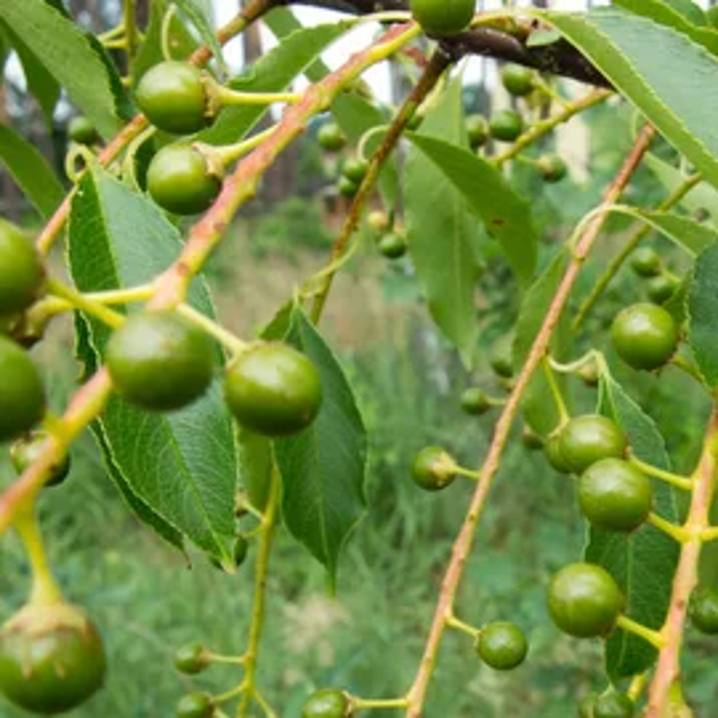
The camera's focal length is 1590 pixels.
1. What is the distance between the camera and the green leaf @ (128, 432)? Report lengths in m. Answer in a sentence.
The camera is 0.152 metres from the green leaf @ (128, 432).
